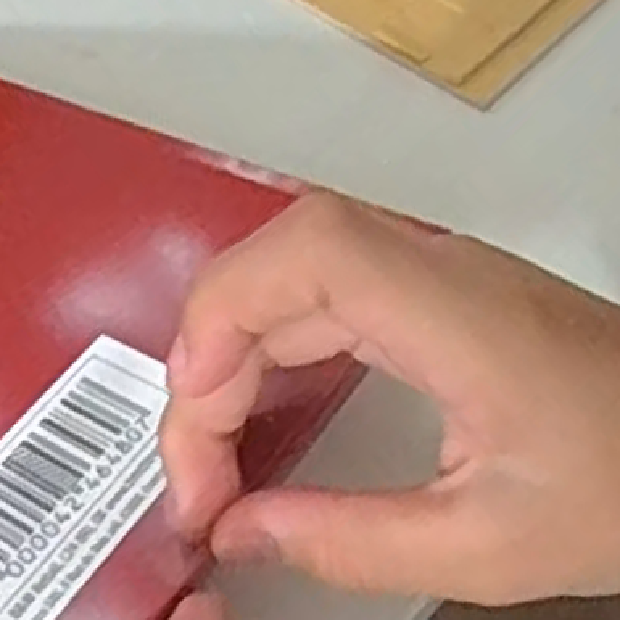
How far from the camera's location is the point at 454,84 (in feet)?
1.180

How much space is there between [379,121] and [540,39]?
6.6 centimetres

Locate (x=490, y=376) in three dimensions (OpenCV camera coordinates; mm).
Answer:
(30, 11, 183)

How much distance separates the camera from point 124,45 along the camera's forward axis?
370 millimetres

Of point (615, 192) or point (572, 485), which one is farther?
point (615, 192)

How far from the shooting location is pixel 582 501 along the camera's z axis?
0.193 m

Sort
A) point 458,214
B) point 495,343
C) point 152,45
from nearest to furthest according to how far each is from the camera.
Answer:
point 495,343
point 458,214
point 152,45

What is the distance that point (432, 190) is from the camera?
1.118ft

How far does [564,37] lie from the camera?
1.221 ft

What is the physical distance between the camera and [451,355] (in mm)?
182

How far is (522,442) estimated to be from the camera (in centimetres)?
19.1

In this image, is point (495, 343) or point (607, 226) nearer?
point (495, 343)

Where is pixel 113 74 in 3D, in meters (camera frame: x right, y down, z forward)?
(-0.064, -0.076, 0.363)

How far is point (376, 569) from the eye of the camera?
0.657 feet

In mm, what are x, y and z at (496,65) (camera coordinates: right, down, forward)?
(62, -81, 363)

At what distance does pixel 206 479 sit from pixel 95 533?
0.099 ft

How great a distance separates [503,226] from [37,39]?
16.4cm

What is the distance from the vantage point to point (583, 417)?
18.8cm

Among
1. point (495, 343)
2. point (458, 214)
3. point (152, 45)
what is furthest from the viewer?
point (152, 45)

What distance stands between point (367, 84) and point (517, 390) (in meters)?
0.199

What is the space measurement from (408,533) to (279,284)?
0.172ft

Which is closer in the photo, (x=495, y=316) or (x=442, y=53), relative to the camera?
(x=495, y=316)

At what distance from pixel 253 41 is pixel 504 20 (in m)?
0.086
